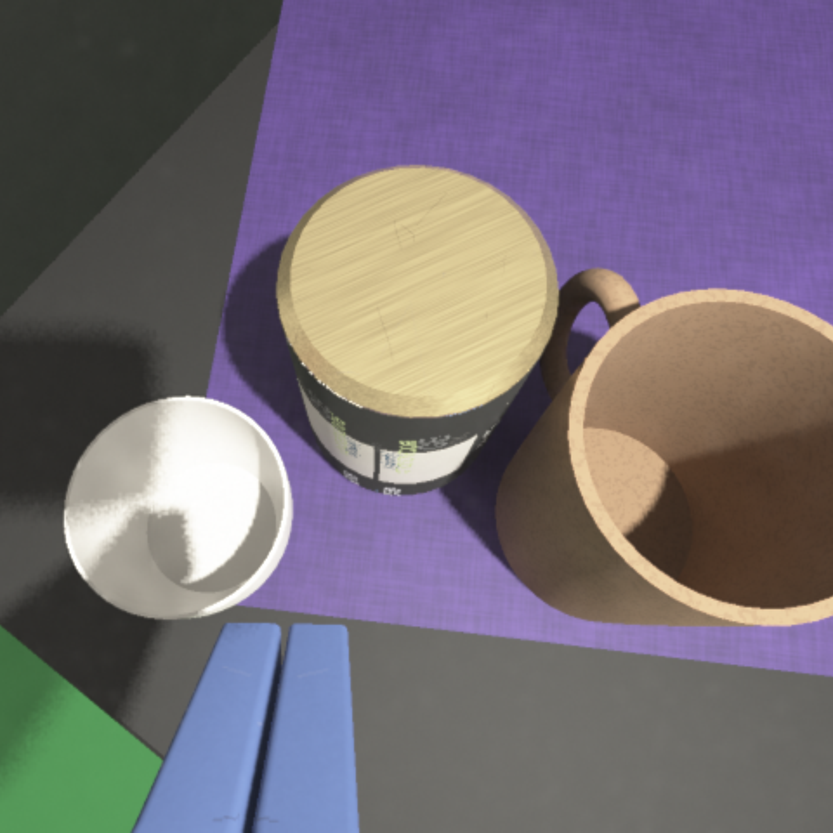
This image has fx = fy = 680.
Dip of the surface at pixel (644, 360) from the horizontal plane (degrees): 90
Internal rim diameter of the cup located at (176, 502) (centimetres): 6.8
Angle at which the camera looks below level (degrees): 72
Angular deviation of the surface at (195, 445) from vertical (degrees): 17
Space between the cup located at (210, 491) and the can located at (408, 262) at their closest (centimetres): 1.6
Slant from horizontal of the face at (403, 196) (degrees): 0
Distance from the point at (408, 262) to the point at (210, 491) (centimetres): 13.3
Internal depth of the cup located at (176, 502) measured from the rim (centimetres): 5.0
